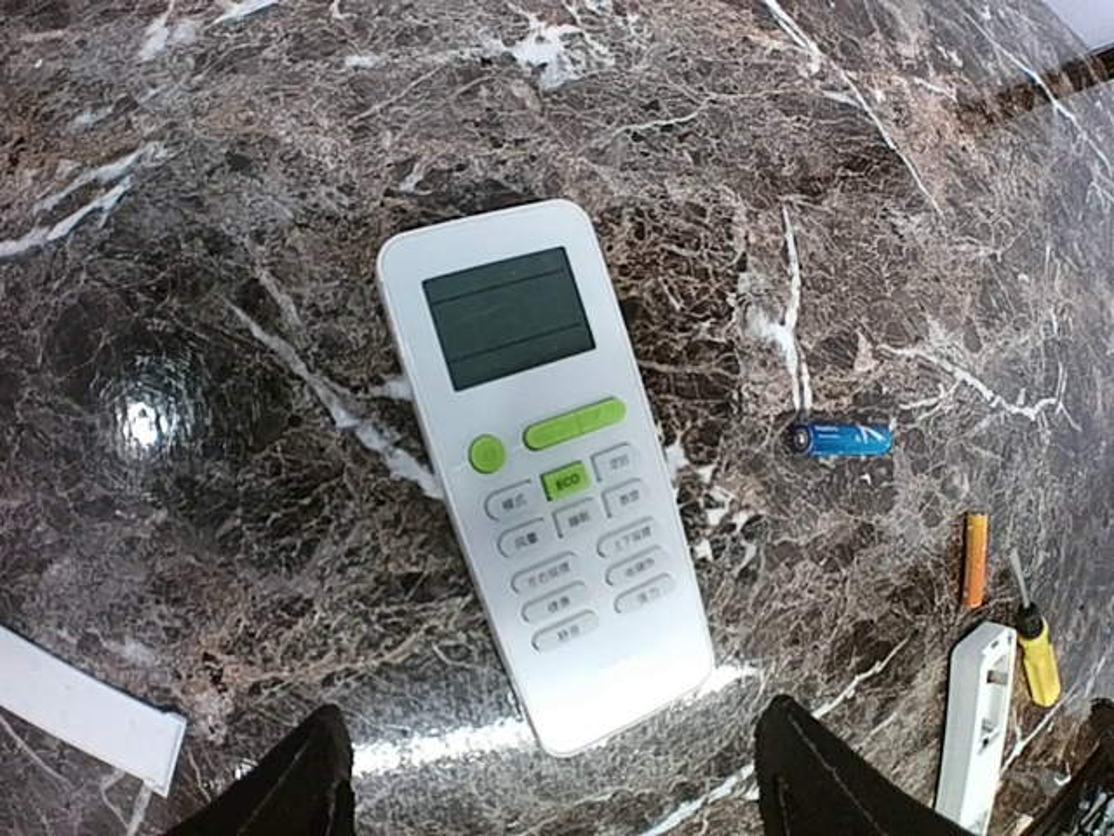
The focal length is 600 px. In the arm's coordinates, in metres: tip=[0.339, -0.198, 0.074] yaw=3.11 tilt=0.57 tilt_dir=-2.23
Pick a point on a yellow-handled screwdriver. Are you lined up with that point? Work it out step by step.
Yellow-handled screwdriver: at (1038, 653)
Spot straight below the gripper: (473, 636)
Error right in the picture ≈ 0.300 m
Error up in the picture ≈ -0.074 m
Picture right, in the arm's axes = (cos(yaw), sin(yaw)) = (cos(3.11), sin(3.11)) = (-1.000, 0.032)
Picture up, in the arm's axes = (-sin(yaw), cos(yaw)) = (-0.032, -1.000)
Move = error right · picture right + error up · picture up = 0.300 · (-1.000, 0.032) + (-0.074) · (-0.032, -1.000) = (-0.298, 0.084) m
Target = tip + move = (0.339, -0.198) + (-0.298, 0.084) = (0.041, -0.114) m
Length of the move = √((-0.298)² + 0.084²) = 0.310 m
Lined up (within 0.02 m)? 0.310 ≥ 0.02, so no
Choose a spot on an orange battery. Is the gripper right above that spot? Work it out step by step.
Orange battery: at (977, 540)
Spot straight below the gripper: (473, 636)
Error right in the picture ≈ 0.219 m
Error up in the picture ≈ 0.003 m
Picture right, in the arm's axes = (cos(yaw), sin(yaw)) = (cos(3.11), sin(3.11)) = (-1.000, 0.032)
Picture up, in the arm's axes = (-sin(yaw), cos(yaw)) = (-0.032, -1.000)
Move = error right · picture right + error up · picture up = 0.219 · (-1.000, 0.032) + 0.003 · (-0.032, -1.000) = (-0.219, 0.004) m
Target = tip + move = (0.339, -0.198) + (-0.219, 0.004) = (0.120, -0.194) m
Length of the move = √((-0.219)² + 0.004²) = 0.219 m
Lined up (within 0.02 m)? 0.219 ≥ 0.02, so no
